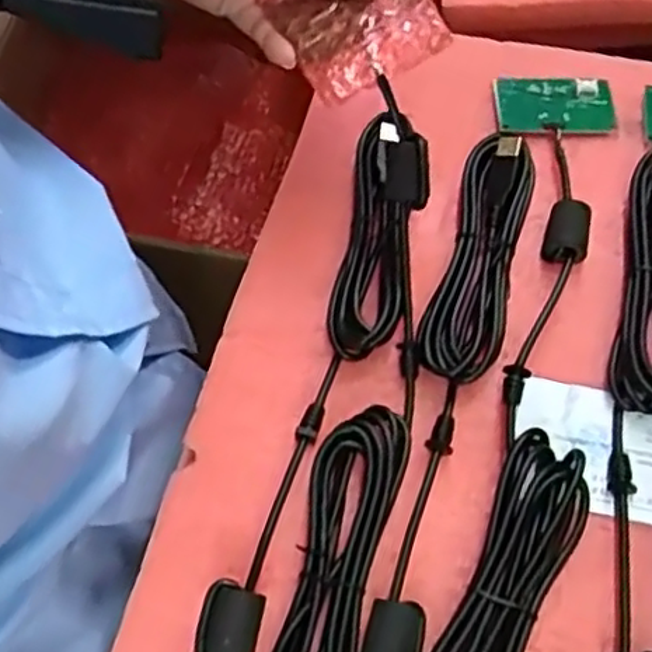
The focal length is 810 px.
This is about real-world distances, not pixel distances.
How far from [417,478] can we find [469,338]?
0.074 meters

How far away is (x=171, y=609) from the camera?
0.372 meters

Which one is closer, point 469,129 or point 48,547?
point 48,547

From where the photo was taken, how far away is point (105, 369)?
0.313m

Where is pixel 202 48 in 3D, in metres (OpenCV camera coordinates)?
(-0.132, -0.301, 0.876)

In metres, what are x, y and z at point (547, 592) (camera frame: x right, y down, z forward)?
(0.097, 0.116, 0.352)

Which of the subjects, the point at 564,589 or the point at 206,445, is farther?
the point at 206,445

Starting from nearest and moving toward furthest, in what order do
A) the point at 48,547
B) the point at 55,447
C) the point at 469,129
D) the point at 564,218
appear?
the point at 55,447, the point at 48,547, the point at 564,218, the point at 469,129

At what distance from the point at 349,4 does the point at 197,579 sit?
27.6 centimetres

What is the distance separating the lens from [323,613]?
0.346 metres

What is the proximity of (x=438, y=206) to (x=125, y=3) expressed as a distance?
18.8 centimetres

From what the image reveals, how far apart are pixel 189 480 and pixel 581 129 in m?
0.291

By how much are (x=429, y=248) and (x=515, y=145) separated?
0.247 ft

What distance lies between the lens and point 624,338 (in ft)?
1.280

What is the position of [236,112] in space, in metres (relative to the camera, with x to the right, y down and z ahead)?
(-0.093, -0.224, 0.849)

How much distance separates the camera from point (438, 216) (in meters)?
0.441

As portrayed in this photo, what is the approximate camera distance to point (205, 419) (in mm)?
404

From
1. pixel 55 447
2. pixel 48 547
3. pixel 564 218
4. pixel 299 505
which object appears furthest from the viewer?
pixel 564 218

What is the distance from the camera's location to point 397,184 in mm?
401

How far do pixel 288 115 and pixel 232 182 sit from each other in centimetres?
9.8

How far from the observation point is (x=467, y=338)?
40.0 cm

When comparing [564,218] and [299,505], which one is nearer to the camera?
[299,505]

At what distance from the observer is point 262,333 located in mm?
420
